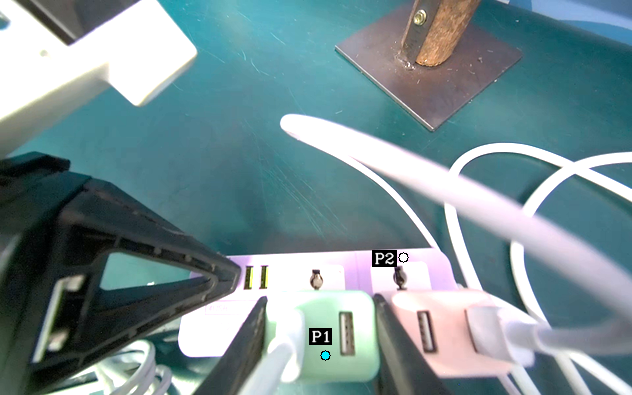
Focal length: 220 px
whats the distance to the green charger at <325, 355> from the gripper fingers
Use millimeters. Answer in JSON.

{"value_mm": 16}

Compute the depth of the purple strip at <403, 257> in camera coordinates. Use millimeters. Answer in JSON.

{"value_mm": 140}

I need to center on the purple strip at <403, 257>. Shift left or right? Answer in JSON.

{"value": "right"}

